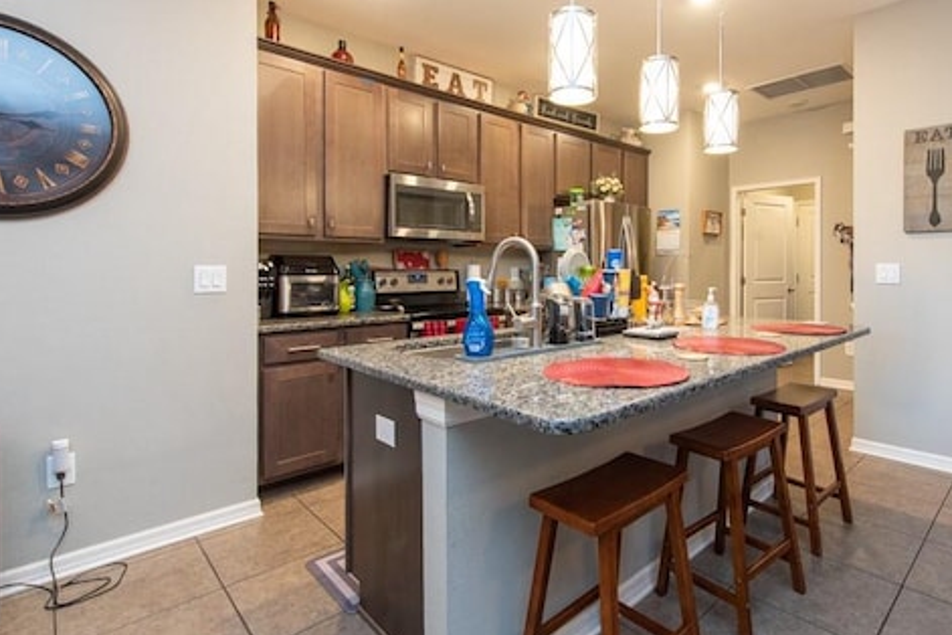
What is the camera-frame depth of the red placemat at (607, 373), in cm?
140.2
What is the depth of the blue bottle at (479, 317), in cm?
160.1
